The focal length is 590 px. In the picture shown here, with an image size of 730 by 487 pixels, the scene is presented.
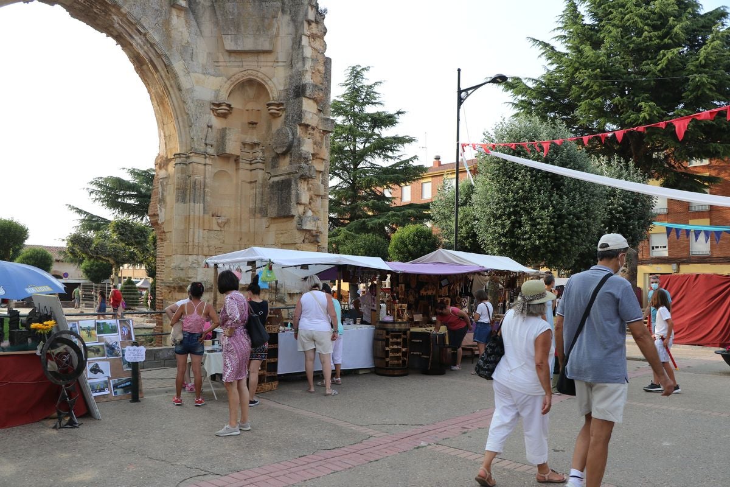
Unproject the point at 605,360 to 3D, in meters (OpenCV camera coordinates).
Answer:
(1.68, 0.81, 4.14)

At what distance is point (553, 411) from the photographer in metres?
7.88

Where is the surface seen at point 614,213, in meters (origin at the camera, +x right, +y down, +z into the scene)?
(10.53, -1.25, 25.08)

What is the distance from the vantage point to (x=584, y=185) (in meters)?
21.5

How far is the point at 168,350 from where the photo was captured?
11.1 metres

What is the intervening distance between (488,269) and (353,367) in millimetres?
4740

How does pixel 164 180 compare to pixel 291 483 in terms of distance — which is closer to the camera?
pixel 291 483

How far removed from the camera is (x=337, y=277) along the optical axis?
13.2 meters

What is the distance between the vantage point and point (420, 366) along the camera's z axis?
36.9ft

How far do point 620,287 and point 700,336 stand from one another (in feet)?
44.1

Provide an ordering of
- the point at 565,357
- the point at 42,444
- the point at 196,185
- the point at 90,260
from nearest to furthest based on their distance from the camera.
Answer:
the point at 565,357, the point at 42,444, the point at 196,185, the point at 90,260

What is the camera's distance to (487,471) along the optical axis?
4.79 meters

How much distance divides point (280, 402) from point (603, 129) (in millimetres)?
24951

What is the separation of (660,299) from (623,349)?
678 centimetres

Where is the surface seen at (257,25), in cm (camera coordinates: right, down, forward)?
(-250, -506, 1379)

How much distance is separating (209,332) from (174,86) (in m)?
7.20

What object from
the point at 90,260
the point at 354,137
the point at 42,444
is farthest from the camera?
the point at 90,260

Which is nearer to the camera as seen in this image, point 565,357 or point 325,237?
point 565,357

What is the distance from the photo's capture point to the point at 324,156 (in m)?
14.5

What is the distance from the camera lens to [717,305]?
15.2 m

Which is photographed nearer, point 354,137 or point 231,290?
point 231,290

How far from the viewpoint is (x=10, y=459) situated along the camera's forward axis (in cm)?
541

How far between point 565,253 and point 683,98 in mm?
11792
